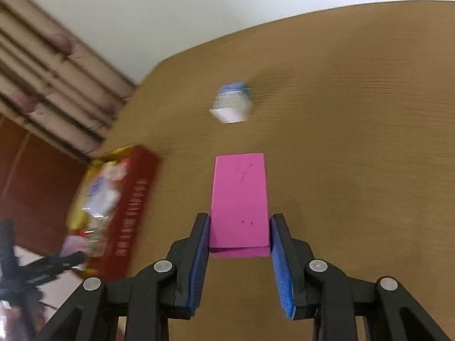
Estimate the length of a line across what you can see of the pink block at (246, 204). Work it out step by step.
Physical size ~ 2.8 cm
Opposite edges: (211, 206), (267, 204)
Size in the image = sqrt((267 - 211)**2 + (206 - 204)**2) = 56 px
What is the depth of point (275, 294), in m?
0.18
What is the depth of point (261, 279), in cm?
19.3
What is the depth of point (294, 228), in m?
0.20
